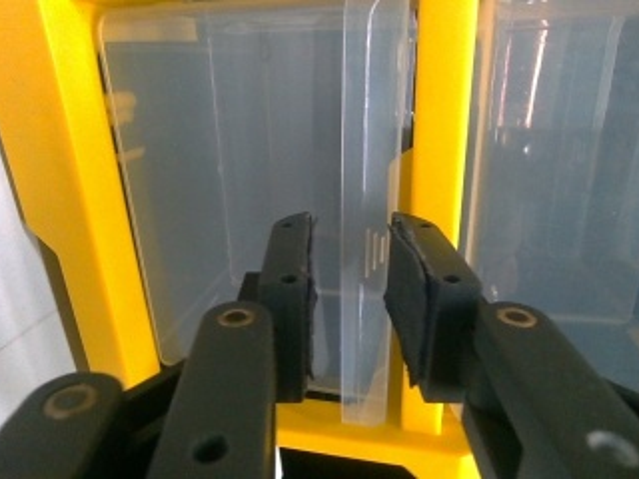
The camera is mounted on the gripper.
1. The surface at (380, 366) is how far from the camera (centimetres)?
about 11.8 cm
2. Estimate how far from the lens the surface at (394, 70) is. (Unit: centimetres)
about 8.9 cm
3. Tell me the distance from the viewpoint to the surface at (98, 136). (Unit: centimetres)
about 11.7 cm
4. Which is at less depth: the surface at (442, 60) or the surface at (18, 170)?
the surface at (442, 60)
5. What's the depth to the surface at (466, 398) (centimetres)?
about 7.6 cm
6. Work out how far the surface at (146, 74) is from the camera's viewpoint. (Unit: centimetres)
about 11.3 cm
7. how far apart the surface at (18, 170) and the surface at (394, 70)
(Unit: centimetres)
about 10.1 cm
